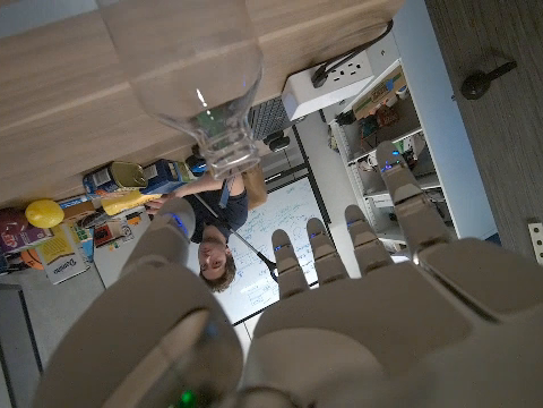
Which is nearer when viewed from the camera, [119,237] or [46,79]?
[46,79]

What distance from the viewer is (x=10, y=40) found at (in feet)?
0.580

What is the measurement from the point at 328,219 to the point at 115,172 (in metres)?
1.689

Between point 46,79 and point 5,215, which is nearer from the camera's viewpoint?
point 46,79

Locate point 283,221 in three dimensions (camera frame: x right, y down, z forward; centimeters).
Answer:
(9.9, 13.2, 199.8)

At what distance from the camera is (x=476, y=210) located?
4.216 ft

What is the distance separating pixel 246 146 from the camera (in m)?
0.126

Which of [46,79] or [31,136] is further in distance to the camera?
[31,136]

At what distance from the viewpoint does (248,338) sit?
217.0 cm

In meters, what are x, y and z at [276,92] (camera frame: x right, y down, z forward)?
(0.010, -0.175, 0.439)

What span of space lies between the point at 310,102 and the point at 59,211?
0.607 metres

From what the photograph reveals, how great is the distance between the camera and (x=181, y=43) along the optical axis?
4.06 inches

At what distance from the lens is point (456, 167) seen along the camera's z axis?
4.193ft

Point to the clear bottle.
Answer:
[191,67]

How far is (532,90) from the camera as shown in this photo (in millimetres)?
832

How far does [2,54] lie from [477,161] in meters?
1.337

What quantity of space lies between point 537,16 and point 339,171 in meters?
1.607

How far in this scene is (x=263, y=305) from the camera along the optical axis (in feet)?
6.420
